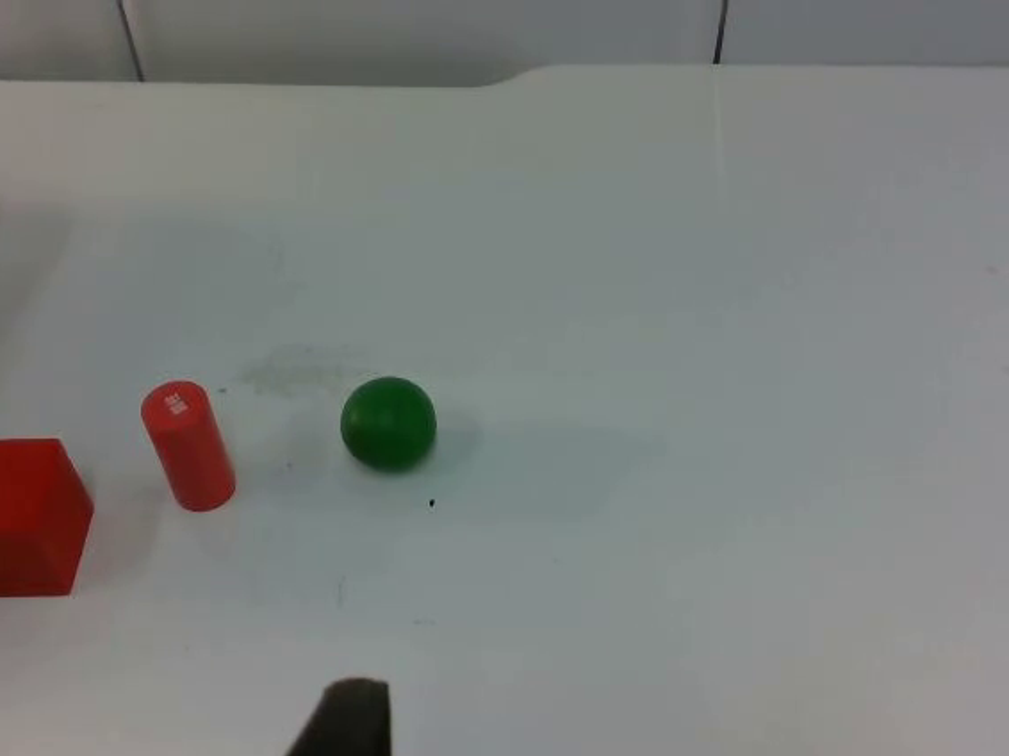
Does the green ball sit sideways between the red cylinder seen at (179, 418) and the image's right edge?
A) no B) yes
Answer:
B
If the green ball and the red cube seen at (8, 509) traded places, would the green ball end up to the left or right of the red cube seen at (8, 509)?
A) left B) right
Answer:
A
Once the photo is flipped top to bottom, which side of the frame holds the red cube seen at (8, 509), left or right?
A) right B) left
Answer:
B
